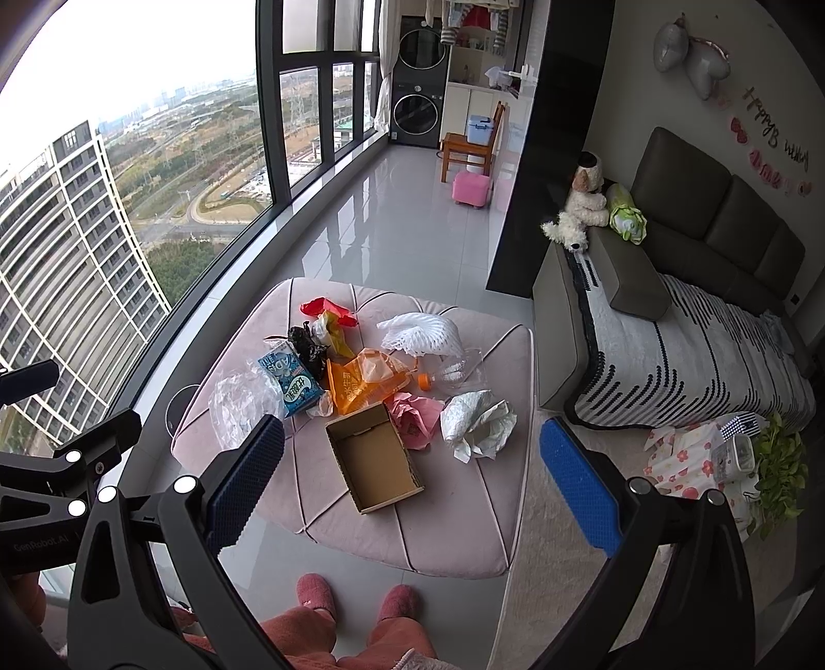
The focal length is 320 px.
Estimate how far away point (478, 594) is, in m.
0.791
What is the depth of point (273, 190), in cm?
169.2
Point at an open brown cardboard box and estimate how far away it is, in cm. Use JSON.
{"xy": [373, 461], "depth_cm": 51.5}
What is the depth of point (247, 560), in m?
0.807
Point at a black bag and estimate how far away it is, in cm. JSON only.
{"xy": [309, 348], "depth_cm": 60.6}
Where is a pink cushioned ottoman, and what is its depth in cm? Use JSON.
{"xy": [464, 540], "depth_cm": 42.7}
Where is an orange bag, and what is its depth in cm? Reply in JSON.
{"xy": [360, 381], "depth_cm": 58.5}
